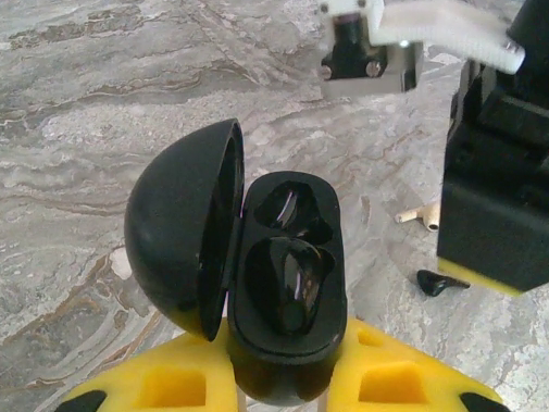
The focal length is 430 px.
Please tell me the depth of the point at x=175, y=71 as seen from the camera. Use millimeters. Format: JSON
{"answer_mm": 347}

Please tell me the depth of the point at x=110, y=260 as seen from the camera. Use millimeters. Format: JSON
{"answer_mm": 229}

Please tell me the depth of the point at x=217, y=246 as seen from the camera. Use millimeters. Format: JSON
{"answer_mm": 73}

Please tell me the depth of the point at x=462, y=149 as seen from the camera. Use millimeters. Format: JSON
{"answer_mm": 130}

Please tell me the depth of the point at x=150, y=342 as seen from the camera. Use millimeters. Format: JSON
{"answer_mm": 205}

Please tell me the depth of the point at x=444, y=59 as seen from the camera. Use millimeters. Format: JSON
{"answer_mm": 431}

